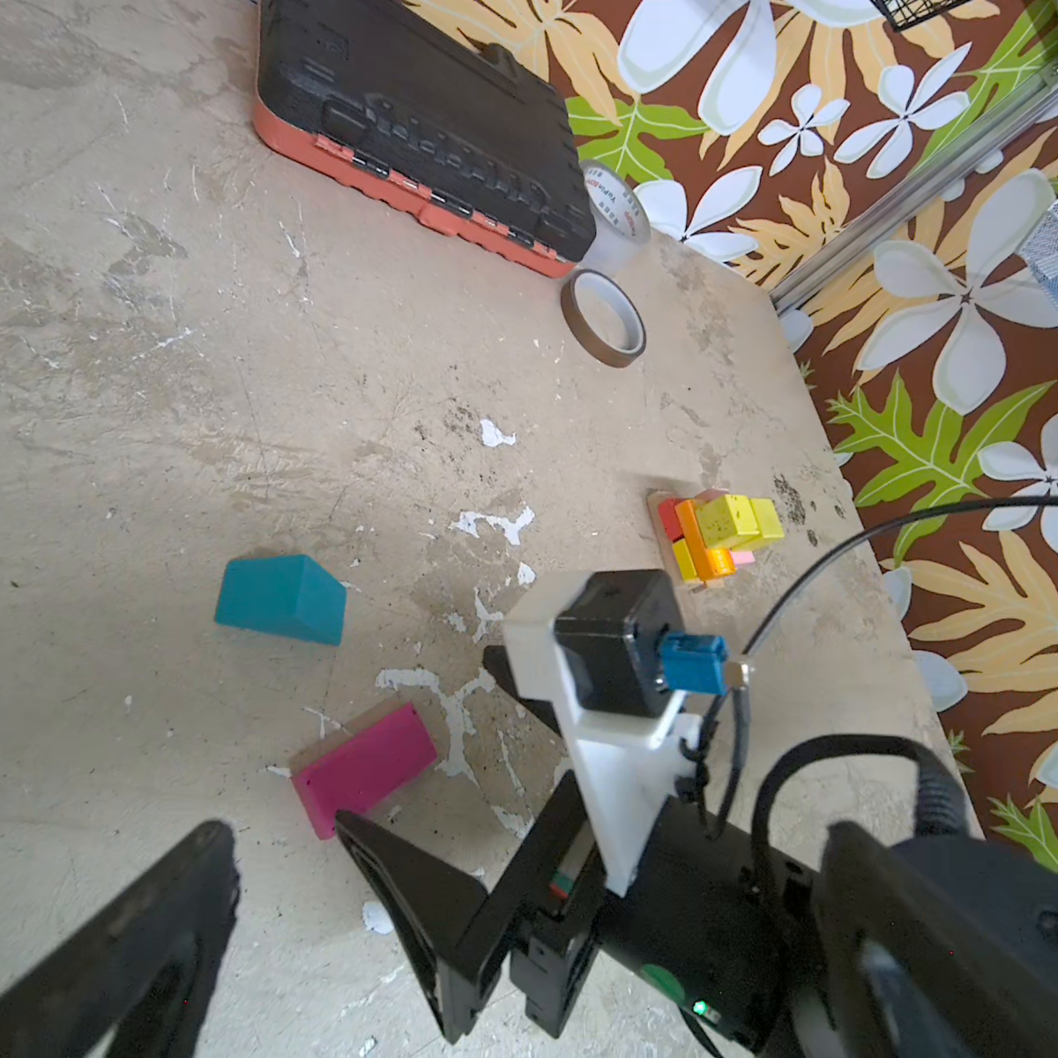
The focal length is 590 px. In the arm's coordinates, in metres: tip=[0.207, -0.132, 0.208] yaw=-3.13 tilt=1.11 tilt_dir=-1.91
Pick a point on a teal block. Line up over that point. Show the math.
Teal block: pixel (281, 597)
Going straight down, the gripper lands at: (230, 891)
Gap right in the image ≈ -0.010 m, after correcting for the viewing angle (in raw pixels, the point is right of the landing spot)
Gap up in the image ≈ 0.107 m
Image right, in the arm's axes = (cos(yaw), sin(yaw)) = (cos(-3.13), sin(-3.13)) = (-1.000, -0.012)
Image up, in the arm's axes = (-sin(yaw), cos(yaw)) = (0.012, -1.000)
Move = gap right · image right + gap up · image up = -0.010 · (-1.000, -0.012) + 0.107 · (0.012, -1.000) = (0.011, -0.107) m
New position = tip + move = (0.207, -0.132) + (0.011, -0.107) = (0.218, -0.239) m
Length of the move = √(0.011² + (-0.107)²) = 0.108 m
Lined up before moving (within 0.02 m)? 0.108 ≥ 0.02, so no
